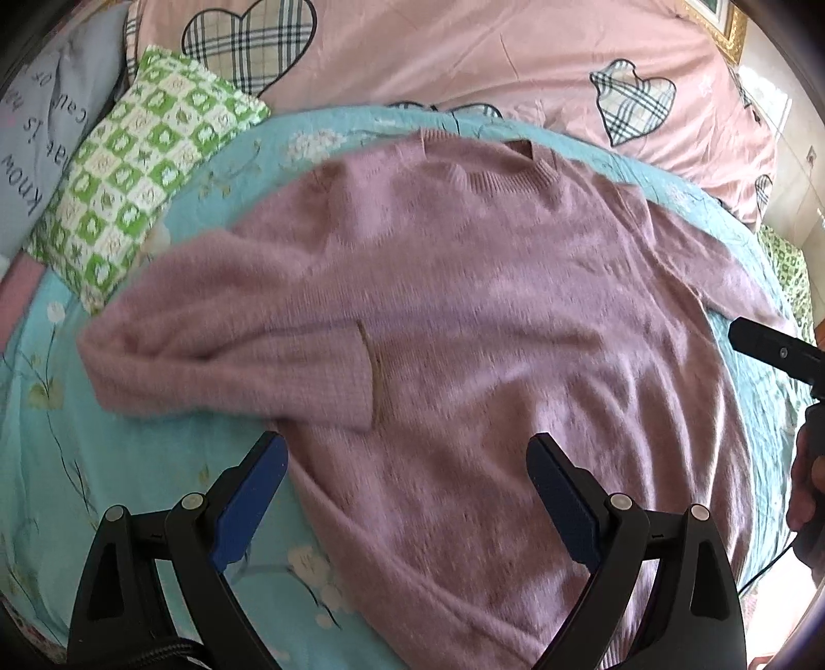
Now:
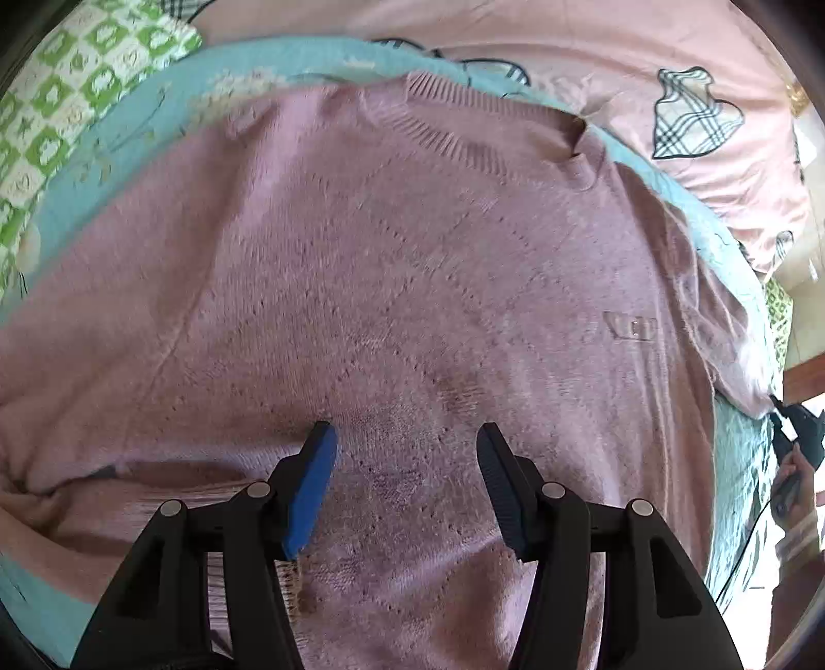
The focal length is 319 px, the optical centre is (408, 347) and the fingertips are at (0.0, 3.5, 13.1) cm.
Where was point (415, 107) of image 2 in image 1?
[430, 155]
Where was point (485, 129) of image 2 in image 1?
[473, 161]
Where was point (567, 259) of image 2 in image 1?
[541, 234]
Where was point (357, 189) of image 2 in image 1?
[404, 212]
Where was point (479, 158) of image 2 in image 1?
[474, 182]
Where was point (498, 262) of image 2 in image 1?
[496, 243]
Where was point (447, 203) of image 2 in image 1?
[457, 214]
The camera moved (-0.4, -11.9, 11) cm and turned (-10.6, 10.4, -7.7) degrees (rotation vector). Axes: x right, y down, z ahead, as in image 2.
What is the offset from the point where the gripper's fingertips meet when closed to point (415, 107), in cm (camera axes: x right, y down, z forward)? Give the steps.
In image 1: (430, 155)
Lens distortion: too large to triangulate
Depth by eye ≈ 19.0 cm
Right of the camera ≈ 0.6 cm
Down from the camera ≈ -18.1 cm
Offset = (right, down, depth) − fingertips = (0.6, -18.1, 19.0) − (0.0, 3.5, 13.1) = (0.6, -21.6, 5.9) cm
If I closed now, would that point be between the fingertips? no
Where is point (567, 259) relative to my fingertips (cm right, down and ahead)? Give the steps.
In image 1: (541, 234)
Lens distortion: too large to triangulate
Depth by eye ≈ 19.4 cm
Right of the camera ≈ 11.0 cm
Down from the camera ≈ -6.1 cm
Offset = (right, down, depth) − fingertips = (11.0, -6.1, 19.4) − (0.0, 3.5, 13.1) = (11.0, -9.6, 6.3) cm
If I closed now, would that point be between the fingertips? no
